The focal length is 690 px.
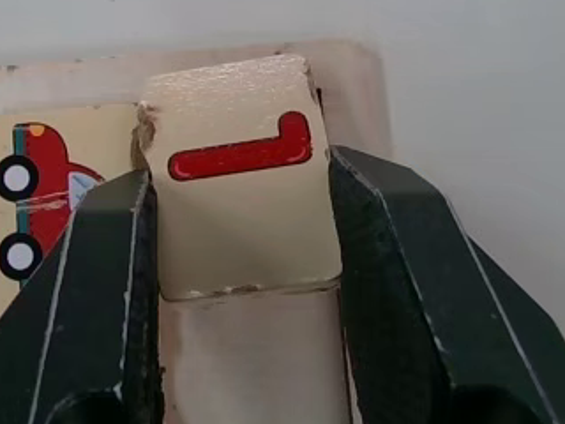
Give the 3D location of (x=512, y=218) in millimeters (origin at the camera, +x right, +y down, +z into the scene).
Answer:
(36, 1, 118)

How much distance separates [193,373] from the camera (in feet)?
0.359

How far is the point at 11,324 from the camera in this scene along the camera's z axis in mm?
66

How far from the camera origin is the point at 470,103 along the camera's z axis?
117 mm

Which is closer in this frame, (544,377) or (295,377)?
(544,377)

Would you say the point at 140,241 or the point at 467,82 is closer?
the point at 140,241

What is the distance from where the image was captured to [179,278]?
0.315 feet

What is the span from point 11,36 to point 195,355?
0.199 feet

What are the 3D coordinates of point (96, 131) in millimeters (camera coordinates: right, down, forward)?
(-30, -13, 108)

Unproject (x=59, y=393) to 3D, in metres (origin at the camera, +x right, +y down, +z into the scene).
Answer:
(-0.020, 0.016, 0.060)

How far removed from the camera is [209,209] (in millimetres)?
96

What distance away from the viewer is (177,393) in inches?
4.30

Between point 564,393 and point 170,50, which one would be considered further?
point 170,50

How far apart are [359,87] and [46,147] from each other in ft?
0.168

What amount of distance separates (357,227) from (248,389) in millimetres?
36

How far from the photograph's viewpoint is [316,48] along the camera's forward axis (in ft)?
0.373

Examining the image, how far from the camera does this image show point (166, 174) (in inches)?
3.84

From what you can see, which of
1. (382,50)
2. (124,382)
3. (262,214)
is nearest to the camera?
(124,382)

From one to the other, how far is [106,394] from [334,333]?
0.056m

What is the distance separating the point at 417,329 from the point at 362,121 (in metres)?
0.051

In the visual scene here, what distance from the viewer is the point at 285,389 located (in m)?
0.111

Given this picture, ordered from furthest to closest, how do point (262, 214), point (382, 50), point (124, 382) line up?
point (382, 50) > point (262, 214) > point (124, 382)

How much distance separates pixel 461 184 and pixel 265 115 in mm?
36
